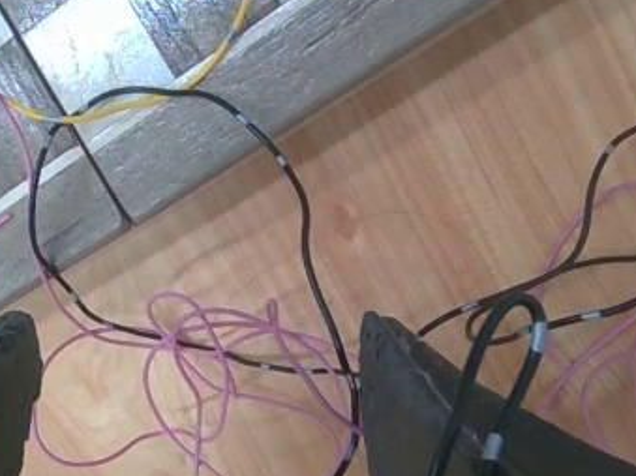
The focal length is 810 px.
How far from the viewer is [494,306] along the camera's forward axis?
201 millimetres

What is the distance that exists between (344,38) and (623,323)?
9.6 centimetres

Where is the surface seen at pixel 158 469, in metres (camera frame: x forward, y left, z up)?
(0.235, 0.048, -0.069)

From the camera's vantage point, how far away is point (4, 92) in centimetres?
19.4

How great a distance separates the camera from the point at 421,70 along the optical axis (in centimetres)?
20.0

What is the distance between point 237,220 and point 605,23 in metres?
0.100

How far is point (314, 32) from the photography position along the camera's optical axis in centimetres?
17.8

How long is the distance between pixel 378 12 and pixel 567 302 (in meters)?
0.085

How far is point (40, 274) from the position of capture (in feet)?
0.661

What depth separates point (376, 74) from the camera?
18.1cm

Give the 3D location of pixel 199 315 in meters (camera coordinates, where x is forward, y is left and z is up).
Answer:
(0.223, 0.033, -0.022)

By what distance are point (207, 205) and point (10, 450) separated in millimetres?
103

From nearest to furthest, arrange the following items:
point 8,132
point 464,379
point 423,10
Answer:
point 464,379, point 423,10, point 8,132

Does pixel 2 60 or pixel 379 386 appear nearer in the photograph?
pixel 379 386

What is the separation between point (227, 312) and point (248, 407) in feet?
0.092

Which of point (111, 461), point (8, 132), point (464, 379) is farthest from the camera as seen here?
point (111, 461)

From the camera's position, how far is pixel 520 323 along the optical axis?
0.677ft

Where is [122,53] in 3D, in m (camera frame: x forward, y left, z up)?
(0.186, 0.046, 0.044)

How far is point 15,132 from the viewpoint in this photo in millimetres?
195

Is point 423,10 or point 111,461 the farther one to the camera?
point 111,461

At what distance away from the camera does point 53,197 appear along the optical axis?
0.196 metres

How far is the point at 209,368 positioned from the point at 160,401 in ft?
0.063

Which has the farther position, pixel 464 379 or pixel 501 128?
pixel 501 128
